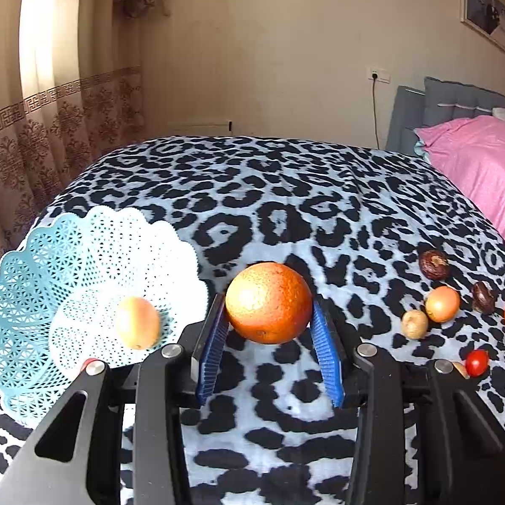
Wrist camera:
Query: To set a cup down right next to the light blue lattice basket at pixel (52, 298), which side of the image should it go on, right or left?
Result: Left
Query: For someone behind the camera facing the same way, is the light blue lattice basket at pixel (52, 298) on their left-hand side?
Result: Yes
